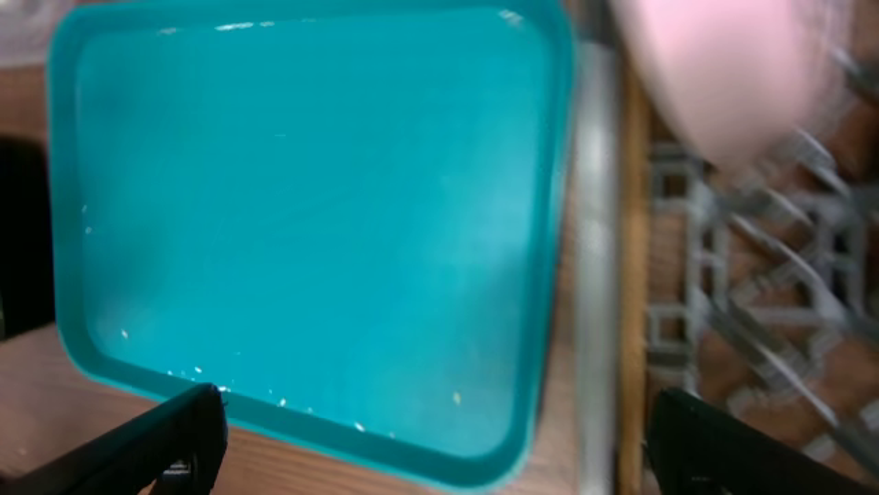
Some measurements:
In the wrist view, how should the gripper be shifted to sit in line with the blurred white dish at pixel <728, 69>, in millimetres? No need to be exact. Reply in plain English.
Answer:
The sideways and vertical offset from the gripper's axis to the blurred white dish at pixel <728, 69> is 61 mm to the right and 66 mm up.
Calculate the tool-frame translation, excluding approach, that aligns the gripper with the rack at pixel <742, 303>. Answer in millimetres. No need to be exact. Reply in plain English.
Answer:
The alignment correction needed for the rack at pixel <742, 303> in the end effector's frame is 149 mm to the right and 44 mm down.
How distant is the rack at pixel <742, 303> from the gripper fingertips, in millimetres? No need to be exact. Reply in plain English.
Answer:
Measured from the fingertips, the rack at pixel <742, 303> is 192 mm away.
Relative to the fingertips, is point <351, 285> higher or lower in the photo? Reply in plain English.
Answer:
In the photo, point <351, 285> appears higher than the fingertips.
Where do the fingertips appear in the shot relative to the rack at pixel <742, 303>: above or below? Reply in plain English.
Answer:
The fingertips appear below the rack at pixel <742, 303> in the shot.
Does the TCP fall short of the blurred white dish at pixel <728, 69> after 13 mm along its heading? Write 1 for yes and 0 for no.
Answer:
1
